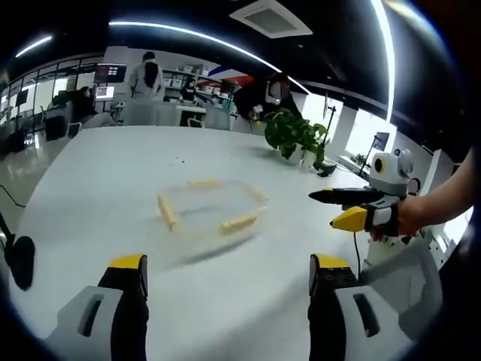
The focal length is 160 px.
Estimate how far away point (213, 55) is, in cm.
392.2
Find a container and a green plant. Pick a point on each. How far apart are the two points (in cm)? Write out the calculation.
Container: pixel (209, 216), depth ≈ 31.8 cm
Green plant: pixel (288, 131), depth ≈ 74.4 cm
Difference across the image ≈ 45.8 cm
Depth difference = 74.4 − 31.8 = 42.6 cm
Total distance = √(difference across the image² + depth difference²) = √(45.8² + 42.6²) = 62.5 cm
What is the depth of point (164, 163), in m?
0.472
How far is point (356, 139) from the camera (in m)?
3.779
